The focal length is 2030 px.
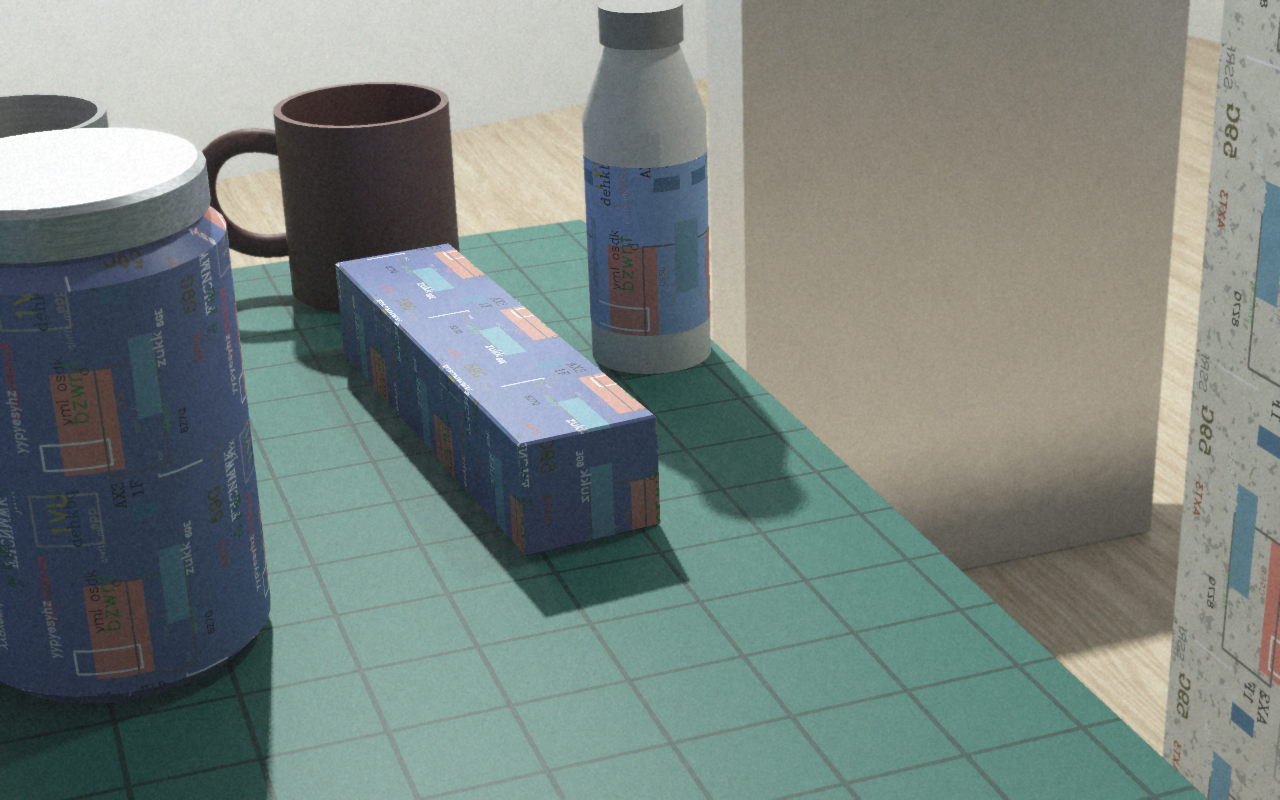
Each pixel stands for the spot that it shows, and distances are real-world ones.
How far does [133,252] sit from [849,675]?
0.713 ft

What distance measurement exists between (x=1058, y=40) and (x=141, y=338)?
1.597 meters

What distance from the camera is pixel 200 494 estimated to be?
0.533 meters

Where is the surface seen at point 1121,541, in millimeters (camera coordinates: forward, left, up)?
(2229, -528, -155)

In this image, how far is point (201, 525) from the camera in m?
0.536

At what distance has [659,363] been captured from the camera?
0.744 m

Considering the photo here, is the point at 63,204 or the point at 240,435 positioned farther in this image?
the point at 240,435

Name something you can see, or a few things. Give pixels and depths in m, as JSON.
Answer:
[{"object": "bottle", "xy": [646, 194], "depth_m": 0.718}, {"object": "mug", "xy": [349, 179], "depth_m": 0.791}]

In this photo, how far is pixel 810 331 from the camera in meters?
2.002

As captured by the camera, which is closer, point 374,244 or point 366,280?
point 366,280

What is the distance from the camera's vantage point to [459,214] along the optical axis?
337.2 centimetres

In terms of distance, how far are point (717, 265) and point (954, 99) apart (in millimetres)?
282

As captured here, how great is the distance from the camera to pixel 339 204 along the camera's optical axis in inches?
31.34

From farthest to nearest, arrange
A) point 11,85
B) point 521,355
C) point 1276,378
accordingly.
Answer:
point 11,85 > point 1276,378 > point 521,355

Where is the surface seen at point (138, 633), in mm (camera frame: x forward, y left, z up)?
(534, 132, -61)

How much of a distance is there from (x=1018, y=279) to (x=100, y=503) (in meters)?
1.636

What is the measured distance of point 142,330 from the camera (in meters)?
0.507

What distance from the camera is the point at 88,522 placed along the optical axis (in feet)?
1.702
